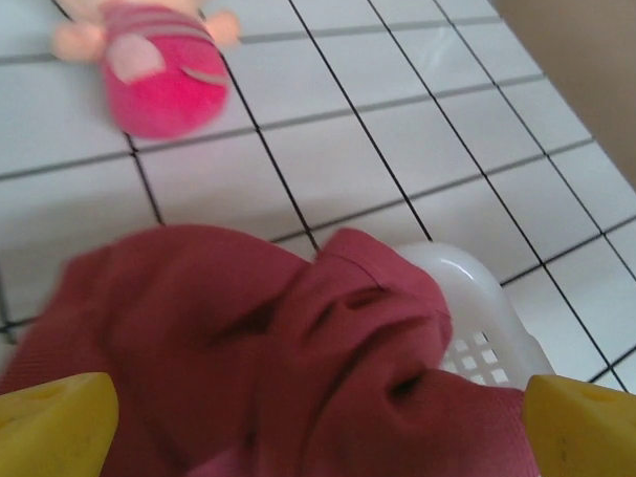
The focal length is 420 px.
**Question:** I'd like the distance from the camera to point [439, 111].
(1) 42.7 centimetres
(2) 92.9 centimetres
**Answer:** 1

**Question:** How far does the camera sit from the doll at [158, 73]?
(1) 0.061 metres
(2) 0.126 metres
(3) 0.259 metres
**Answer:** 3

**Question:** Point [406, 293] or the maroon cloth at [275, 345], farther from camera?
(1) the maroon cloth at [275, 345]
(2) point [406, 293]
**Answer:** 2

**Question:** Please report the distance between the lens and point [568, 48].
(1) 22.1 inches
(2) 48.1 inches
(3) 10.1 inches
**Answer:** 1

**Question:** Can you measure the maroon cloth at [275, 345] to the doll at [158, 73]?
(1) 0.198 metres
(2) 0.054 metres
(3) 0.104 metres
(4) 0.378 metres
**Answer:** 1

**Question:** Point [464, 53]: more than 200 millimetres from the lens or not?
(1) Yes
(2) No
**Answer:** 1

